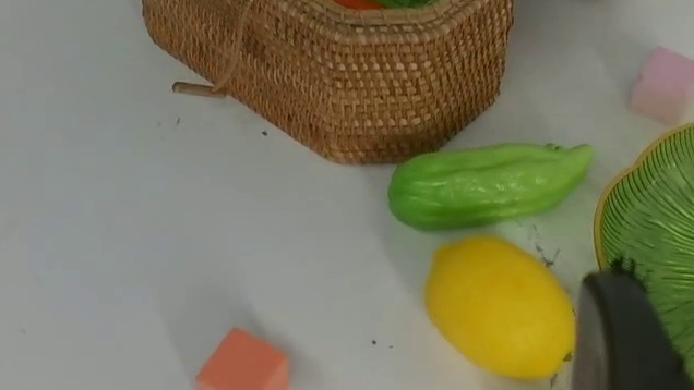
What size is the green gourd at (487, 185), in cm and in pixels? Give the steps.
Real size: about 12.3 cm
Opposite edges: (389, 197), (585, 175)
Size in pixels = sqrt((585 - 389)^2 + (197 - 175)^2) = 197 px
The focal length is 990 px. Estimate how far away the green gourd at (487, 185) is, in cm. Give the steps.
Distance = focal length * real size / size in pixels = 990 * 12.3 / 197 = 61.8 cm
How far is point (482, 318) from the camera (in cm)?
52.4
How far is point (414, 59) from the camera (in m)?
0.591
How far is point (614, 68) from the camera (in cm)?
73.3
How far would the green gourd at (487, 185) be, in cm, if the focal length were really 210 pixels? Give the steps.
Distance = focal length * real size / size in pixels = 210 * 12.3 / 197 = 13.1 cm
